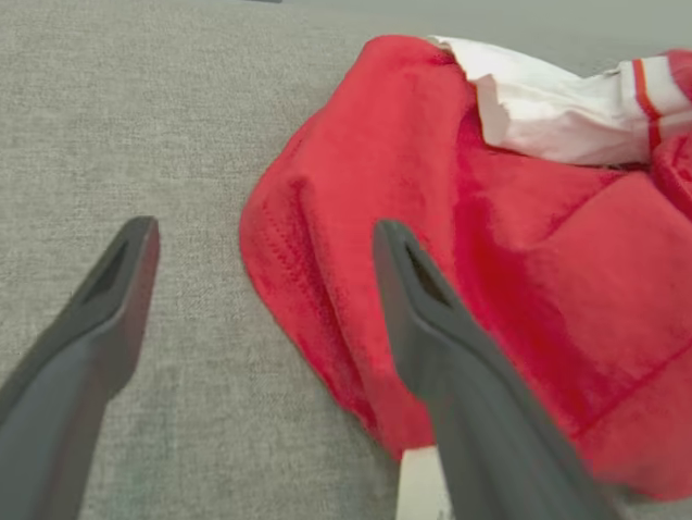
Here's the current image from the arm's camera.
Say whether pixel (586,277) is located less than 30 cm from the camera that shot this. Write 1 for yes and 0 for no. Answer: 1
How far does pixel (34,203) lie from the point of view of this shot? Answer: around 15.9 cm
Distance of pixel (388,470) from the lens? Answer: around 15.1 cm
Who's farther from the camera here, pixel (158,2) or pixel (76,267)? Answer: pixel (158,2)
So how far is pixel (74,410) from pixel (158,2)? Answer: around 26.7 cm
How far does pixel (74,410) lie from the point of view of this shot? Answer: around 6.6 cm
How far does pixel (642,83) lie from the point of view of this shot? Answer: around 18.4 cm
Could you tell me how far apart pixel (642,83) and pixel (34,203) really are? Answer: around 20.3 cm
